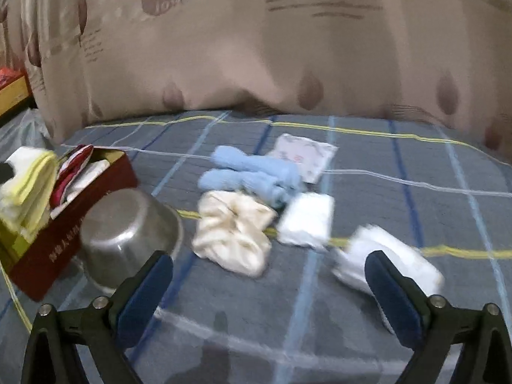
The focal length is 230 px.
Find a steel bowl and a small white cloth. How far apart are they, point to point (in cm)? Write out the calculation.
Steel bowl: at (129, 224), depth ~ 17.5 cm
Small white cloth: at (231, 238), depth ~ 18.4 cm
Gap in the image plane ~ 9.3 cm
Depth gap = 18.4 - 17.5 = 0.9 cm
Total distance = sqrt(gap in the image plane**2 + depth gap**2) = sqrt(9.3**2 + 0.9**2) = 9.3 cm
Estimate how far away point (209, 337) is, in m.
0.137
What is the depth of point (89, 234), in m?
0.166
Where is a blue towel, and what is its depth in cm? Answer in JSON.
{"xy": [260, 185], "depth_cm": 21.2}
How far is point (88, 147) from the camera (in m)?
0.276
